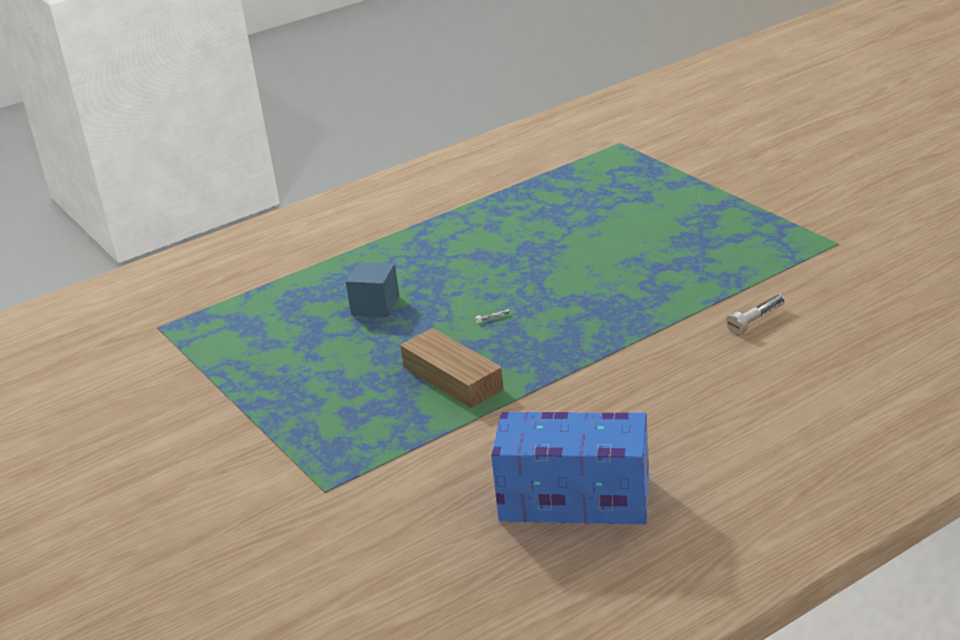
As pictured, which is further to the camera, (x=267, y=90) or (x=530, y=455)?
(x=267, y=90)

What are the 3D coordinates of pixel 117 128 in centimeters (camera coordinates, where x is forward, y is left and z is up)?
(346.1, 89.5, 47.3)

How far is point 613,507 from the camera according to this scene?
1170 mm

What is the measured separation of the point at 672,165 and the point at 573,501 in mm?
689

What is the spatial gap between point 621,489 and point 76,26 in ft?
8.32

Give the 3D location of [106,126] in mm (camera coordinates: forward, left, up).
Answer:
(3443, 917, 475)

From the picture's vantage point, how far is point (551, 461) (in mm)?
1153

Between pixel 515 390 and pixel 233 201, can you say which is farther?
pixel 233 201

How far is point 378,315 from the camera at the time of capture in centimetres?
150.0

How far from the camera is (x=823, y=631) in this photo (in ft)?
7.50

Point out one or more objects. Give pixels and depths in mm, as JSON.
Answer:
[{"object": "box", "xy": [571, 467], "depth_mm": 1154}, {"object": "cube", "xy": [372, 289], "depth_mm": 1484}]

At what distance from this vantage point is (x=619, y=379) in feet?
4.46

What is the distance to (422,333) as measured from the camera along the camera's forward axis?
4.637 ft

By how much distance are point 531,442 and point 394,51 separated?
3714mm

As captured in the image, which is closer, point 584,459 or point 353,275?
point 584,459

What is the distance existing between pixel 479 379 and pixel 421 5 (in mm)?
3959

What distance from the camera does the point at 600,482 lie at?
1.16m

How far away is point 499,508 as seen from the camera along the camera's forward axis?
118.8cm
